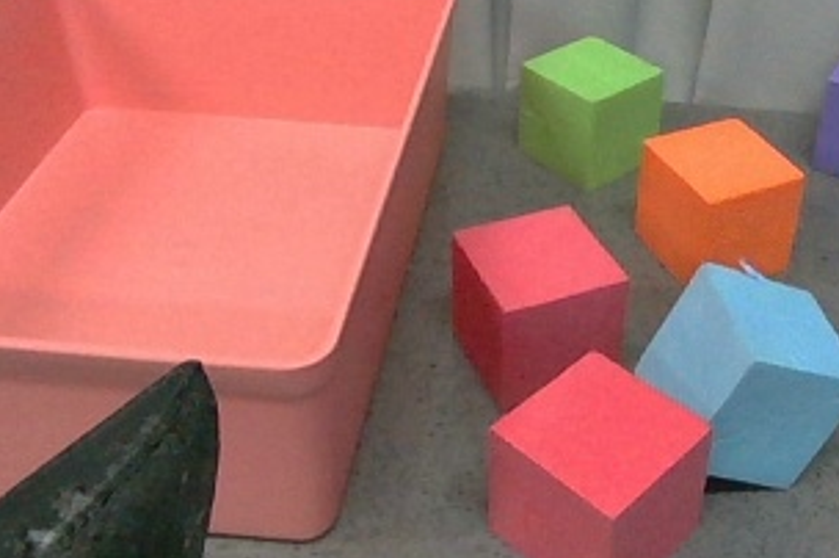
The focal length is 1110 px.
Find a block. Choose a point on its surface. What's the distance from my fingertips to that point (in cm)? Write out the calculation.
Where the fingertips would meet: at (678, 404), depth ≈ 10.2 cm
Block: at (597, 462), depth ≈ 39.0 cm
Forward = object depth - fingertip depth = 39.0 - 10.2 = 28.8 cm
Right of the fingertips ≈ 0.1 cm
Down from the fingertips ≈ 7.3 cm
Total distance = √(forward² + right² + down²) = √(28.8² + 0.1² + 7.3²) = 29.7 cm
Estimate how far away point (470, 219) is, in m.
0.610
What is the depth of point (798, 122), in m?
0.718
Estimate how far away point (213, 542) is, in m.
0.421
